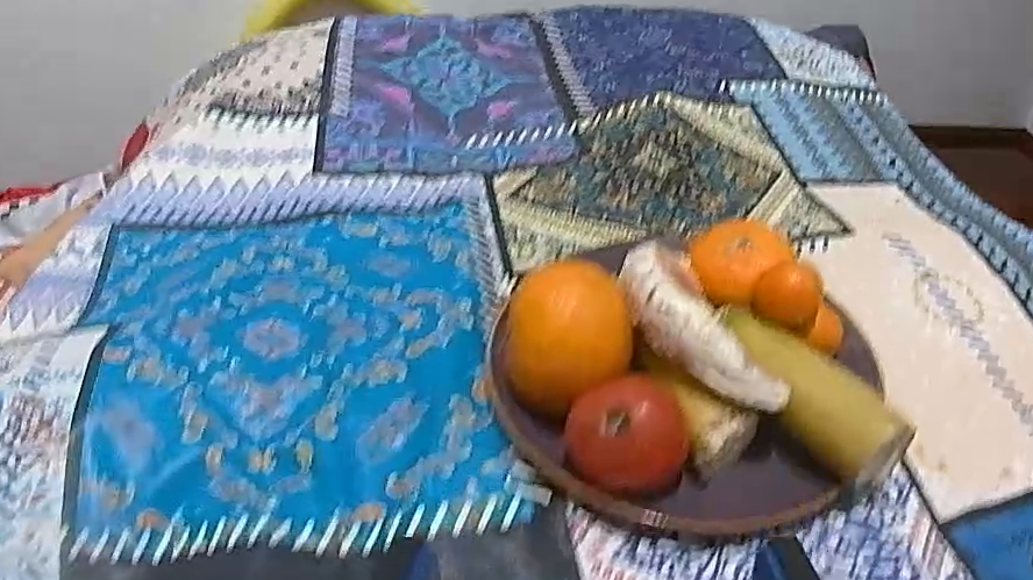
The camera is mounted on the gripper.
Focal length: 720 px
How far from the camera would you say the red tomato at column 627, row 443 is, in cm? 27.2 cm.
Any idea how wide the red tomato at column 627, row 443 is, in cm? 4.7 cm.
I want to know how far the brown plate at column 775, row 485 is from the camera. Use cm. 30.9 cm.
